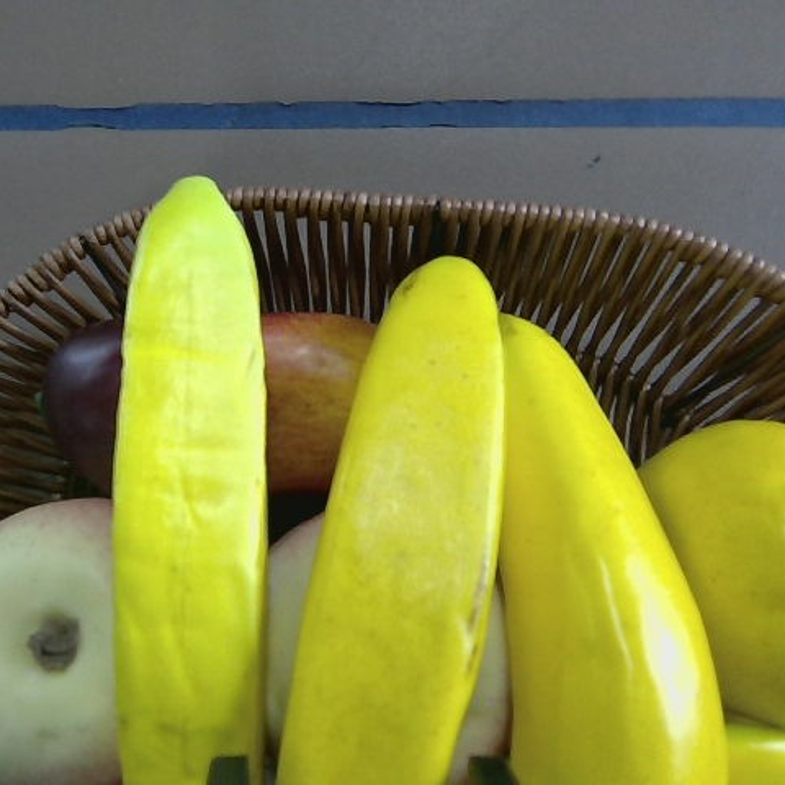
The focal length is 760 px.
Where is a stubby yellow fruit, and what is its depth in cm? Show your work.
Position in the image: (746, 555)
Endpoints: (724, 424), (724, 708)
Apparent size = 708 - 424 = 284 px
Actual size ≈ 7.0 cm
Distance from the camera = focal length * actual size / apparent size = 760 * 7.0 / 284 = 18.7 cm
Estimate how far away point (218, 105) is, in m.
0.282
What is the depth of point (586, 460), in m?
0.174
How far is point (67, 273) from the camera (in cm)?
23.9
